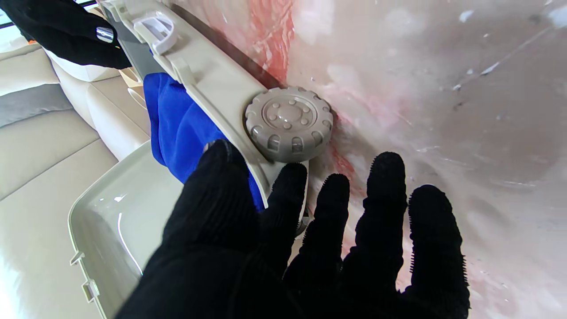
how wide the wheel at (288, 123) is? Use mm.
Roughly 56mm
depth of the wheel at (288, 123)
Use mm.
Roughly 150mm
